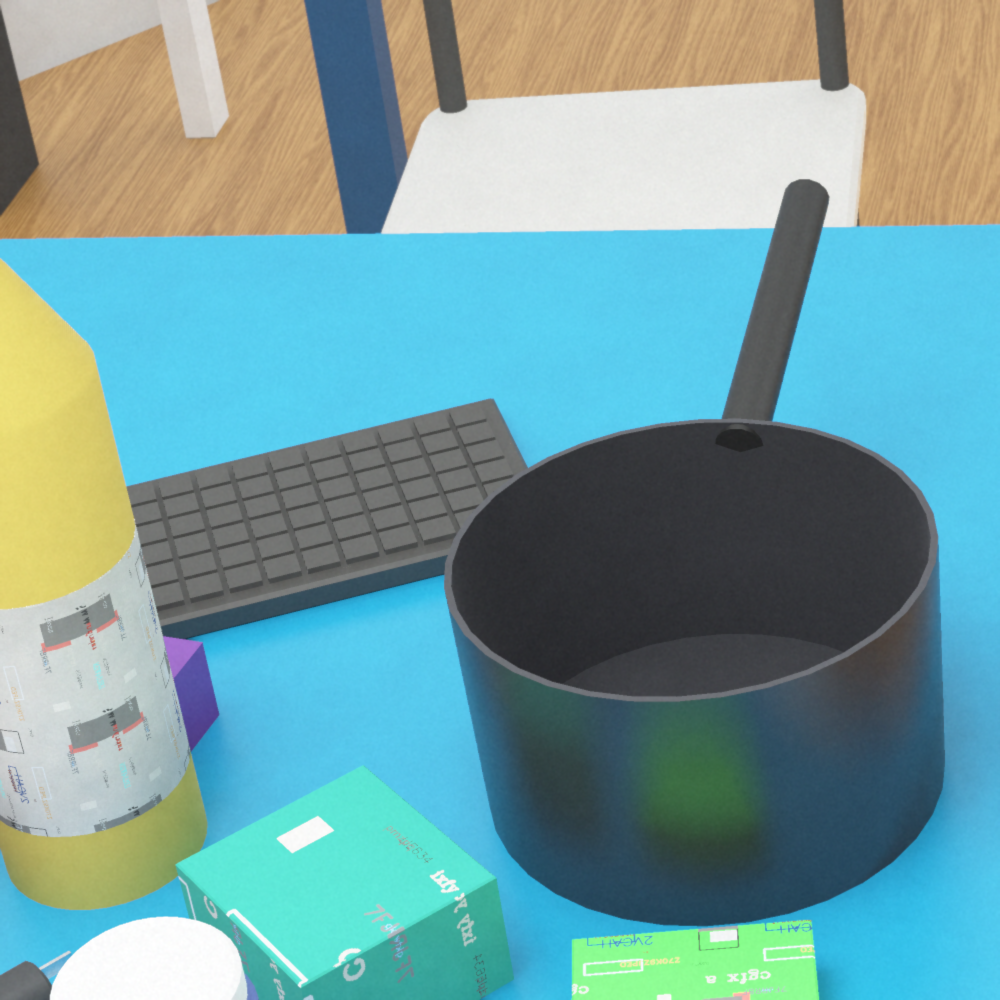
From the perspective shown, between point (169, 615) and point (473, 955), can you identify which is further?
point (169, 615)

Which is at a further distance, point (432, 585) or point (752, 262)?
point (752, 262)

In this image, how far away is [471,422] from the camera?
146.0 centimetres

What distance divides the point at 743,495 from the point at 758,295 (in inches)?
4.00

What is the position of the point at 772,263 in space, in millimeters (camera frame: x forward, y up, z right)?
(1316, 108, 124)

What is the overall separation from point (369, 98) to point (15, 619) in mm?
2310

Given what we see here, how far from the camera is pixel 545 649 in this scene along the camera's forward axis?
50.06 inches

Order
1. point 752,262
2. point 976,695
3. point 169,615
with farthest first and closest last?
point 752,262 > point 169,615 > point 976,695

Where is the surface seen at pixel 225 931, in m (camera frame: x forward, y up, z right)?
(1.119, -0.168, -0.107)

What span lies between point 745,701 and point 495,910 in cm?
12.9

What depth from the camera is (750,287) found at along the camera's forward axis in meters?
1.572

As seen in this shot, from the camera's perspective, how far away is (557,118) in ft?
9.282

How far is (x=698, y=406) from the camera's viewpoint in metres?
1.476

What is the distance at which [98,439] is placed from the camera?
1.116 m

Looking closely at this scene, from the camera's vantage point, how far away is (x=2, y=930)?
1.202 m

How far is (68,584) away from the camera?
112.3 cm

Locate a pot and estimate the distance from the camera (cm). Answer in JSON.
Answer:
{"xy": [707, 609], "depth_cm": 129.5}

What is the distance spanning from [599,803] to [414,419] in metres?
0.390
